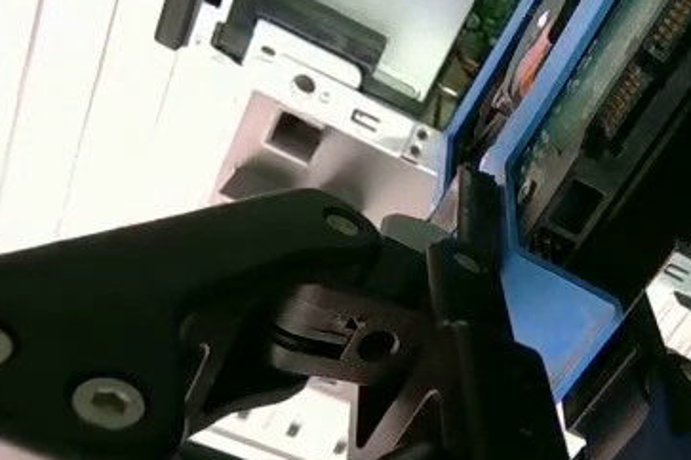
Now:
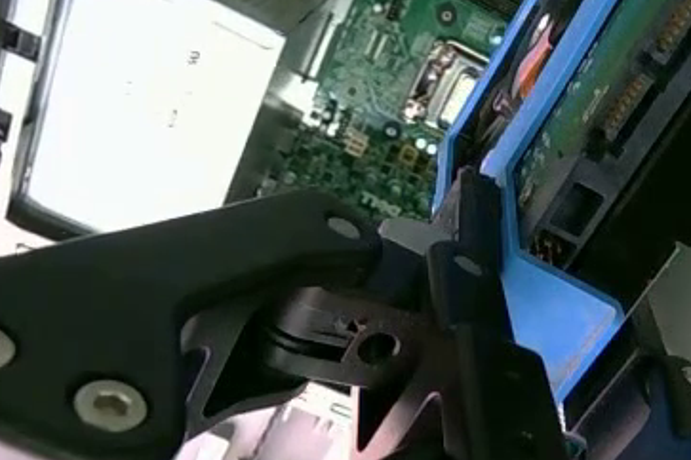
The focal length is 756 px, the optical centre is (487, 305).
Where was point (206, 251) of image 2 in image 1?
on the gripper
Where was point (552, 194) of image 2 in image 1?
moved
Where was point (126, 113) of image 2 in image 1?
out of view
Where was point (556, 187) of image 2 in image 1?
moved
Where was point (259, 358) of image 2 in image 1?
on the gripper
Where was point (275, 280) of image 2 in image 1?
on the gripper
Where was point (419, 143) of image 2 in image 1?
out of view
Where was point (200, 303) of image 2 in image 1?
on the gripper
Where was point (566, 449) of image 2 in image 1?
on the gripper
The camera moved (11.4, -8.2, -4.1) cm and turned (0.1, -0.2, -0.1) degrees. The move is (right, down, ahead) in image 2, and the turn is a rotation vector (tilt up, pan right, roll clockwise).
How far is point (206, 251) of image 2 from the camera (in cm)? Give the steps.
Same point in image 1: it moves with the camera, so can't triangulate
Depth by eye ≈ 9.0 cm
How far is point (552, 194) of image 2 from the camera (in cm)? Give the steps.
Same point in image 1: it moved, so can't triangulate
Depth by eye ≈ 13.7 cm
